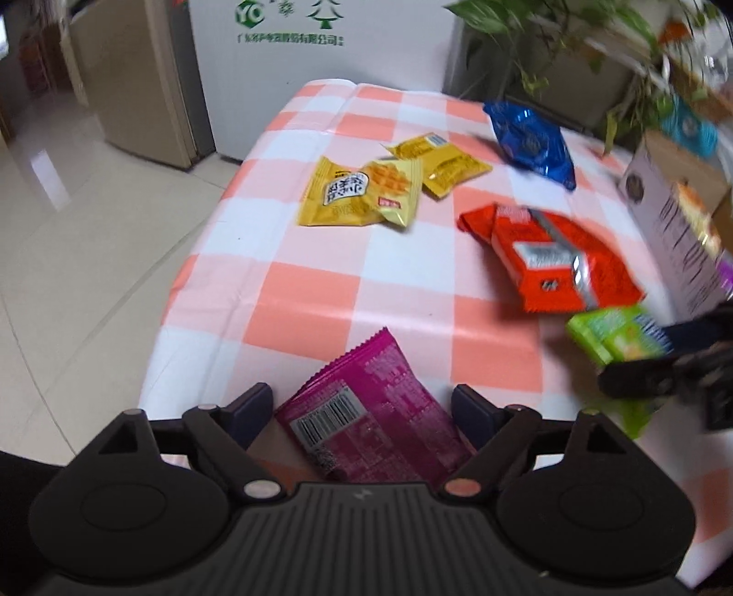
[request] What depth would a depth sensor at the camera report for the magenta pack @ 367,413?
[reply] 144 mm
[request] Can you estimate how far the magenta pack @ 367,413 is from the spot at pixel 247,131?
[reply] 685 mm
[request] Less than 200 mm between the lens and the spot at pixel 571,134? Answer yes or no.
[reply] no
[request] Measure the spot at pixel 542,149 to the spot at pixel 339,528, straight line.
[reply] 301 mm
